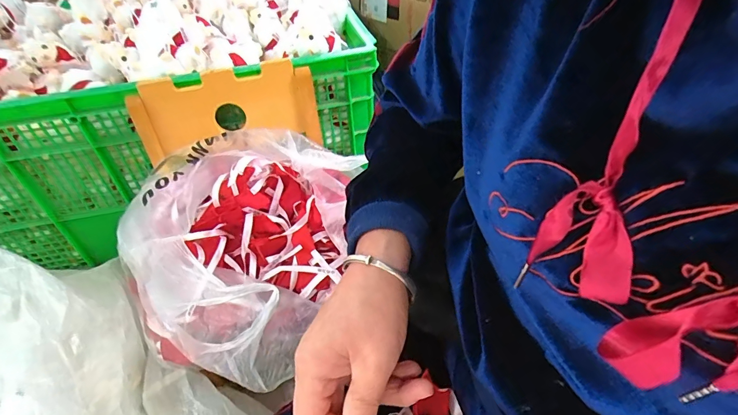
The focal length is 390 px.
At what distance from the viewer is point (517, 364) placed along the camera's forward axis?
271 millimetres

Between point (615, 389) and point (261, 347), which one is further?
point (261, 347)

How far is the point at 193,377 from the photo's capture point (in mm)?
554

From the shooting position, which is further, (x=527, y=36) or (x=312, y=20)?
(x=312, y=20)

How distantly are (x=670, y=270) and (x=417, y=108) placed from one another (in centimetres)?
24.8

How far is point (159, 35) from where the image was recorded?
662 millimetres

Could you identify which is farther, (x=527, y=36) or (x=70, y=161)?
(x=70, y=161)

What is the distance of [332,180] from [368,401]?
400mm

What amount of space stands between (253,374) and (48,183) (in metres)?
0.508

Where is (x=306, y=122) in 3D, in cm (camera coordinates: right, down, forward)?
(-11.9, -16.2, 73.6)

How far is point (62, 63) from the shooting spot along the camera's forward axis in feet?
2.322

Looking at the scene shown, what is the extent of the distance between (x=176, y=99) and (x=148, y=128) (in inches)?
2.90

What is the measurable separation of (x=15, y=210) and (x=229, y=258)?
43.5cm

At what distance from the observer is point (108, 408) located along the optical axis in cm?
45.8

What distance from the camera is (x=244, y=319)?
1.732ft

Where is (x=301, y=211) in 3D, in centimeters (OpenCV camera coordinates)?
(-10.9, 0.6, 61.8)

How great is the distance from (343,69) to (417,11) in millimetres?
345

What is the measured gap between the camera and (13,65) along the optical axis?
65.8 centimetres

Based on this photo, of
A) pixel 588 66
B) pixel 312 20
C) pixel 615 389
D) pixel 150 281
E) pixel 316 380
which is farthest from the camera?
pixel 312 20

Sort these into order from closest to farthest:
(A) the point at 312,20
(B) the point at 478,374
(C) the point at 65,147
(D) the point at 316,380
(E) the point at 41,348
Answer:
(D) the point at 316,380
(B) the point at 478,374
(E) the point at 41,348
(C) the point at 65,147
(A) the point at 312,20

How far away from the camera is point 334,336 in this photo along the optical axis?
250 mm

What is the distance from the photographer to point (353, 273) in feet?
0.916

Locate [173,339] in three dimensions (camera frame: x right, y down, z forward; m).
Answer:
(-0.279, 0.188, 0.550)
